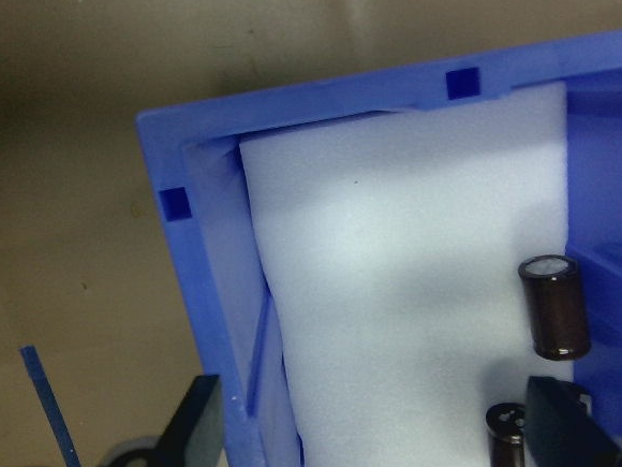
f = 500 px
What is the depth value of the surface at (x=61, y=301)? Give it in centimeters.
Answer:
29.9 cm
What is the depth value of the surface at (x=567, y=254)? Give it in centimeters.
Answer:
28.7 cm
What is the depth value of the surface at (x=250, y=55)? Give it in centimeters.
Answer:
26.9 cm
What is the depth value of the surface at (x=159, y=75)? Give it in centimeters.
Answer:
27.0 cm
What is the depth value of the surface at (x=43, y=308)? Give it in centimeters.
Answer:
30.0 cm
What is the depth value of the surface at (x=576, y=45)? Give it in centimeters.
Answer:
15.6 cm
